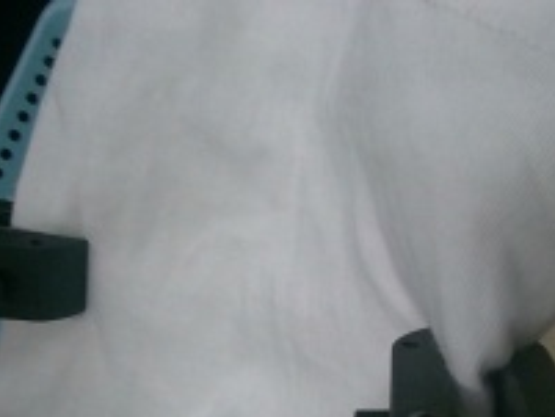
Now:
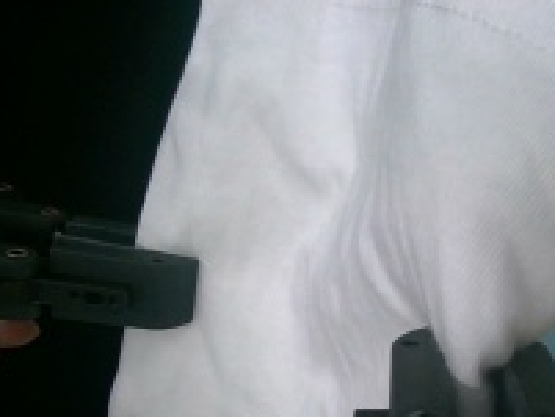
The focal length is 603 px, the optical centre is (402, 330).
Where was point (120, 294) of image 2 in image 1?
moved
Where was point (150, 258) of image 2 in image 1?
moved
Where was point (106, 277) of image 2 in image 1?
moved
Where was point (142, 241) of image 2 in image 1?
moved
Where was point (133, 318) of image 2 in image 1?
moved
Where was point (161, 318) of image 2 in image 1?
moved
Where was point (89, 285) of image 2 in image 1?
moved
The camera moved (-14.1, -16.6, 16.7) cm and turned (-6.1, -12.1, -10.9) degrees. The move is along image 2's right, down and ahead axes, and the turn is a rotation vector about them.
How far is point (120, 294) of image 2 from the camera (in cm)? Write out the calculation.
Match in image 1: it moved, so can't triangulate
Estimated depth ~ 17.7 cm
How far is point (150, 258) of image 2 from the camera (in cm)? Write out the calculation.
Match in image 1: it moved, so can't triangulate
Estimated depth ~ 18.0 cm
